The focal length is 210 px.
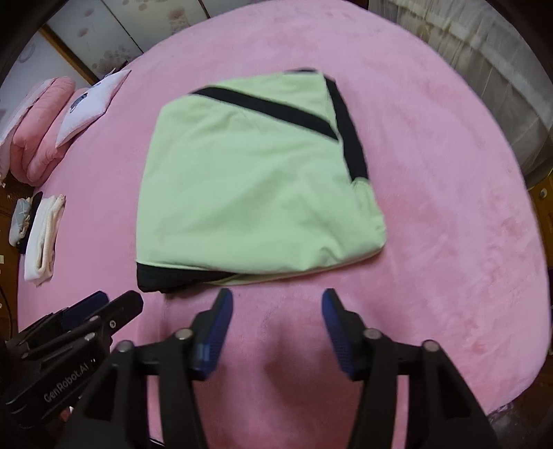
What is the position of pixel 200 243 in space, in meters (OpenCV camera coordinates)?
(-0.072, 0.006, 0.191)

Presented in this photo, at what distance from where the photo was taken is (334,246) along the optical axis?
0.186 metres

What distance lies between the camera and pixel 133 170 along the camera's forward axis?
1.052ft

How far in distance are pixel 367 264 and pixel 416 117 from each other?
233 millimetres

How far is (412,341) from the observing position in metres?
0.166

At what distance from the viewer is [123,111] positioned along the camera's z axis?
47.8 centimetres

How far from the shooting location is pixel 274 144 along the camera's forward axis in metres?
0.217

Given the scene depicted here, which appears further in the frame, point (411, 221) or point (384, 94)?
point (384, 94)

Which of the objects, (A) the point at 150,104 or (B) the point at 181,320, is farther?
(A) the point at 150,104

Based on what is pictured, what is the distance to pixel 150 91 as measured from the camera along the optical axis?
0.458 meters

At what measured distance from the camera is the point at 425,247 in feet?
0.610

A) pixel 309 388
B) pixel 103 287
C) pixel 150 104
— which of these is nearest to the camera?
pixel 309 388

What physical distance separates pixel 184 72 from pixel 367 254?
25.76 inches

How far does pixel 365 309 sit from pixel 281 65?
441mm

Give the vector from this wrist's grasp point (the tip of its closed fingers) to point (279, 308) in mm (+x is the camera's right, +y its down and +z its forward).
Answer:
(2, 36, 76)

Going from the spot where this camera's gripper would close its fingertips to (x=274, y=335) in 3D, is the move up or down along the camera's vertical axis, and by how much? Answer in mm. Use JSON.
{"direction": "down", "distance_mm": 61}

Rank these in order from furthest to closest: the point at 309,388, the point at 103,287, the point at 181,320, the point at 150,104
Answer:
1. the point at 150,104
2. the point at 103,287
3. the point at 181,320
4. the point at 309,388

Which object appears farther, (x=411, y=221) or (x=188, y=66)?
(x=188, y=66)

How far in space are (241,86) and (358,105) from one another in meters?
0.173

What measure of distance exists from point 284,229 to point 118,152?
470 mm

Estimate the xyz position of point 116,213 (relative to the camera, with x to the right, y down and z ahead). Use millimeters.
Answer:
(-287, -42, 299)

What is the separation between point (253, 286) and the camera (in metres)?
0.215

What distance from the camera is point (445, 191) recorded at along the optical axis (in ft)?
0.624

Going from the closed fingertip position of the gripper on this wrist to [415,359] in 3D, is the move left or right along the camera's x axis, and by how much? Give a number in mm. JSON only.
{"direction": "right", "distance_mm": 56}

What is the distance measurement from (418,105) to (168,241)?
390mm

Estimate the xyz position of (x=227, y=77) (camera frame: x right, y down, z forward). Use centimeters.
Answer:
(-10.5, -33.9, 34.8)

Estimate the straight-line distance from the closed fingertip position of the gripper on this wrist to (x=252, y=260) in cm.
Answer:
6.3
